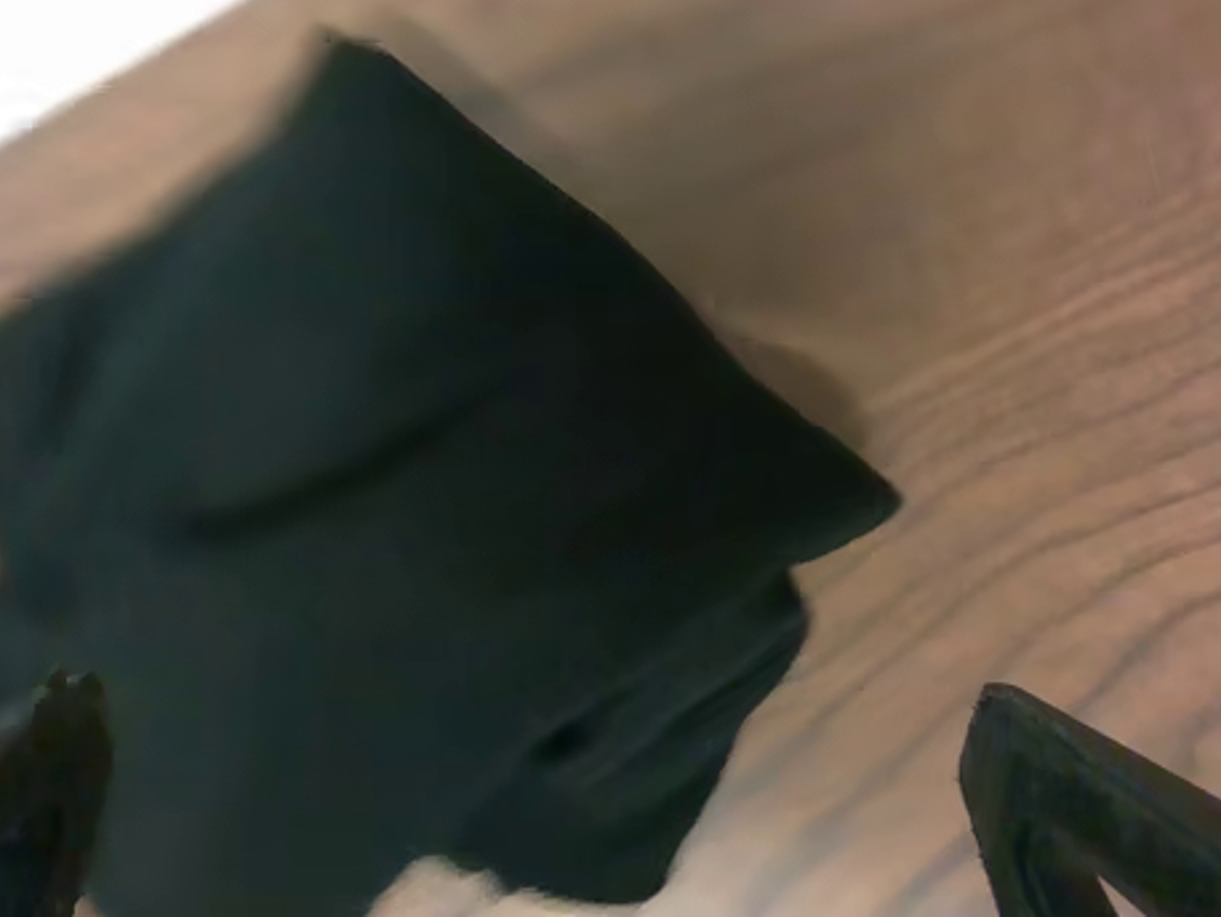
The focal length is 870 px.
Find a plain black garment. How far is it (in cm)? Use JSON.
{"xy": [411, 502], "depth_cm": 25.9}
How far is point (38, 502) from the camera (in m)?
0.290
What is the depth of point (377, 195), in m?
0.277
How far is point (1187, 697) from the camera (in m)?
0.206
